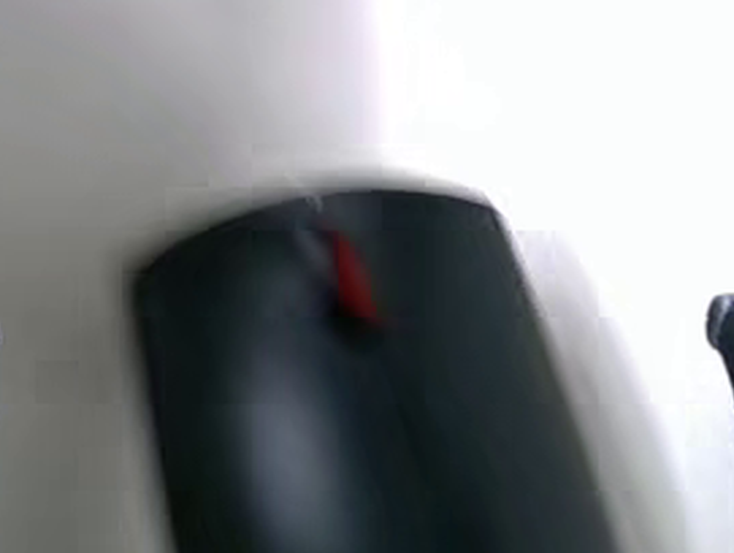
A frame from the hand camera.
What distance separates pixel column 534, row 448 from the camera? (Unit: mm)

150 mm

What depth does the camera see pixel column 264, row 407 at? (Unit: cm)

14.5 cm

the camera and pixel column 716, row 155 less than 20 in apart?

yes

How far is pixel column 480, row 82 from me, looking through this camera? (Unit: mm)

206 mm

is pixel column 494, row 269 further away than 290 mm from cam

no

